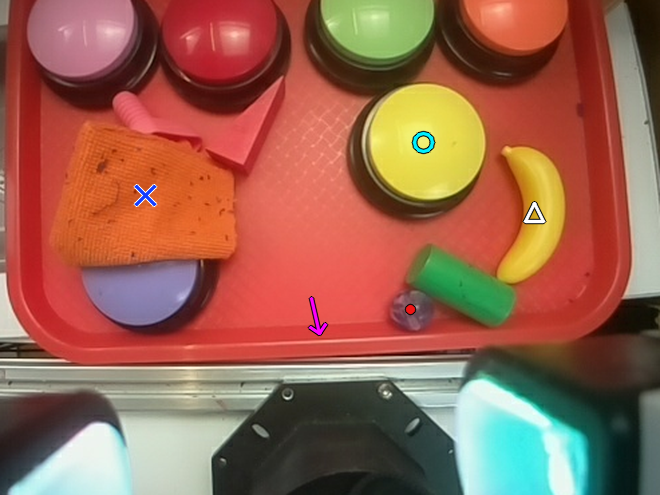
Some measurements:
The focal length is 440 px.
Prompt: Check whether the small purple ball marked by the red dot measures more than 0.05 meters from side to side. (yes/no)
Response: no

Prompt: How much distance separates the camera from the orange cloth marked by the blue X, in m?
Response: about 0.239 meters

